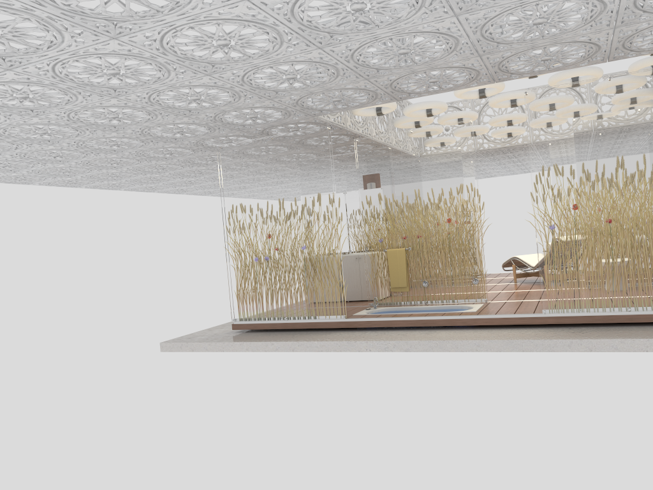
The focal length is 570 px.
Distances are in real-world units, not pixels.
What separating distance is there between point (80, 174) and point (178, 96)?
5879 millimetres

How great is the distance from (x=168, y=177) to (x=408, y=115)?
602 cm

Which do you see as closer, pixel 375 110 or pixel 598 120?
pixel 598 120

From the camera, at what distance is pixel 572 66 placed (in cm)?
640

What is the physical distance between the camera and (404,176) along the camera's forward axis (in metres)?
8.48

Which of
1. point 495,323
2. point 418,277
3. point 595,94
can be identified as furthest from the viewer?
point 418,277

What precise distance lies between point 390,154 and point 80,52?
4917 mm

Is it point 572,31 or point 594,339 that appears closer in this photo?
point 572,31

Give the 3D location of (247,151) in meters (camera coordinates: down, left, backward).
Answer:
(-1.34, 1.14, -8.12)

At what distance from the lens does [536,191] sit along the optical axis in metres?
6.57

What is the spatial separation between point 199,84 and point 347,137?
163 inches

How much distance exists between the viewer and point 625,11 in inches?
189

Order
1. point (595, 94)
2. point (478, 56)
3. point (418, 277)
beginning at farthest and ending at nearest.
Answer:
point (418, 277) > point (595, 94) > point (478, 56)

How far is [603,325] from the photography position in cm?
649

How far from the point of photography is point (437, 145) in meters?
8.26

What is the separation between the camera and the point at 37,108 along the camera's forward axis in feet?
20.3

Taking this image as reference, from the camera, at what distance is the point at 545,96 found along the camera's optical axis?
6.49 m

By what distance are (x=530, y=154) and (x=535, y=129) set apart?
296 millimetres

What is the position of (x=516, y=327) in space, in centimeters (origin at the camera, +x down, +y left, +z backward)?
(99, -228, -680)

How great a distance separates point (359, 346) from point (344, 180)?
4147mm

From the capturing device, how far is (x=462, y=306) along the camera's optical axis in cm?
794

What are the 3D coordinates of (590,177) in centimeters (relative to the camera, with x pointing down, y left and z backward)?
(-76, -296, -633)

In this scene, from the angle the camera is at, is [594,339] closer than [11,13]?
No
